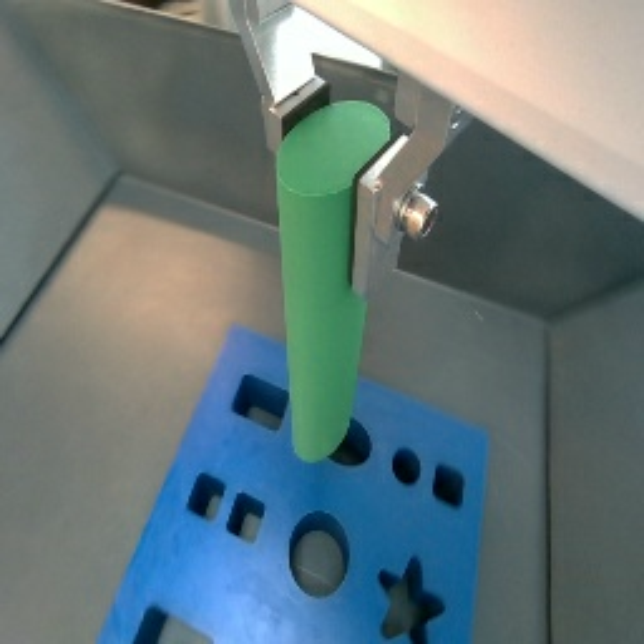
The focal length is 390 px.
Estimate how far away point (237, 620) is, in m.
0.257
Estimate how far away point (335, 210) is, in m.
0.114
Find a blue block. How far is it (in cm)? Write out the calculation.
Position in the image: (408, 511)
Edge pixels: (166, 483), (472, 610)
Span in the image = sqrt((472 - 166)**2 + (610 - 483)**2) = 331 px
Actual span ~ 22.7 cm
Distance = focal length * actual span / span in the image = 390 * 22.7 / 331 = 26.7 cm
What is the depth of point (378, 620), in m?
0.259
